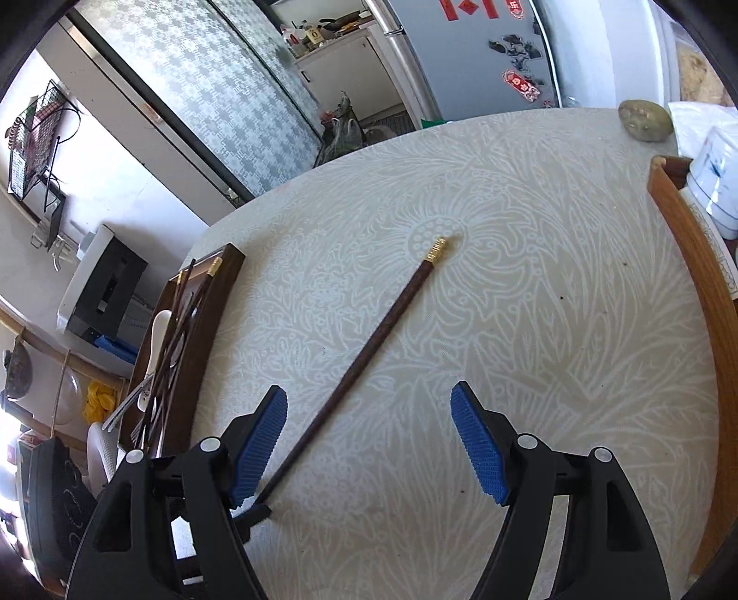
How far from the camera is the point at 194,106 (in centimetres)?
67.8

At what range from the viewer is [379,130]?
1.644m

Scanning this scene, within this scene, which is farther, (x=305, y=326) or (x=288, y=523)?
(x=305, y=326)

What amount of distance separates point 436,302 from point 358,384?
0.227ft

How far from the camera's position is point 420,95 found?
0.583 meters

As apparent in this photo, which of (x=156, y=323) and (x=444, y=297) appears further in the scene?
(x=156, y=323)

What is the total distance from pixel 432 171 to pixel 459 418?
223 mm

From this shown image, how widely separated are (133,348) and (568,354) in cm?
122.3

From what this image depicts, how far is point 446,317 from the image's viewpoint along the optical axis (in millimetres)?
164

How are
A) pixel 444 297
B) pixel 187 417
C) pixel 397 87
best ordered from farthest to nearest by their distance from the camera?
pixel 397 87
pixel 187 417
pixel 444 297

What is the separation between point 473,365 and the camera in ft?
0.466

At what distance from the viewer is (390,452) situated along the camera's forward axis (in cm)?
13.9

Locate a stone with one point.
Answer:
(646, 123)

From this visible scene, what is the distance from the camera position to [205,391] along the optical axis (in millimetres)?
238

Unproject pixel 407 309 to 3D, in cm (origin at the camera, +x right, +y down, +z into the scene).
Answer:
(2.5, -0.1, 17.9)

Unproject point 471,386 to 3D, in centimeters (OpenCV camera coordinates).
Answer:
(5.3, 3.9, 13.7)

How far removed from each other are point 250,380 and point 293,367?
4.8cm

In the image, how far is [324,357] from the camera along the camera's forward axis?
0.625 feet
